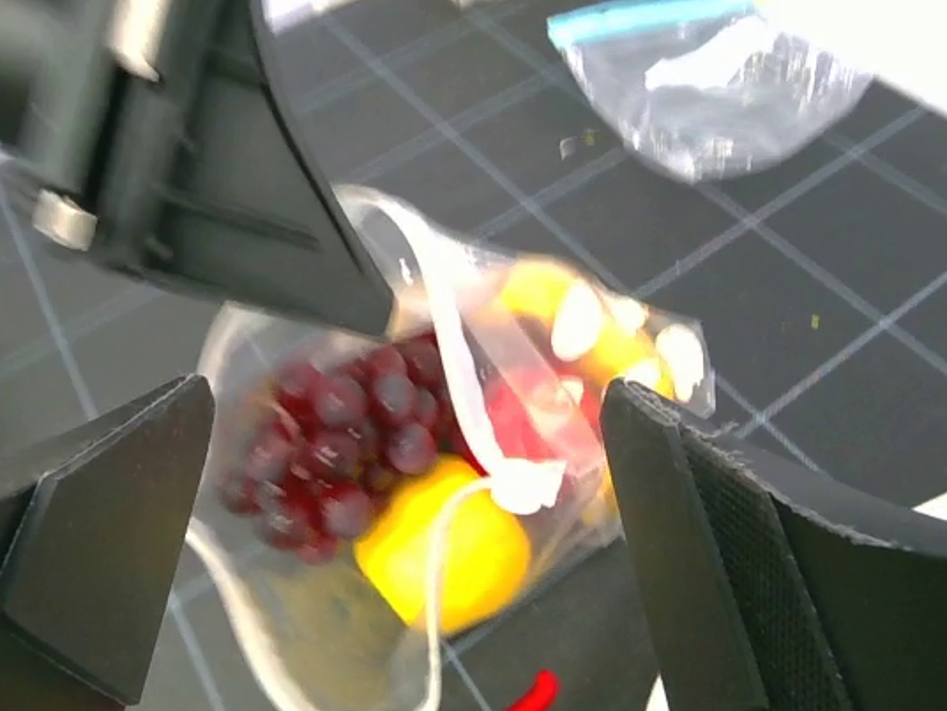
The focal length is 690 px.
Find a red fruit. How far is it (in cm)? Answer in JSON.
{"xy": [410, 448], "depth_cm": 28.0}
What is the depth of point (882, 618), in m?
0.062
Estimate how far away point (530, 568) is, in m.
0.324
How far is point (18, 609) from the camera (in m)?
0.079
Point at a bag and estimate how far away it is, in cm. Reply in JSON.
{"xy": [375, 513], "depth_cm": 29.3}
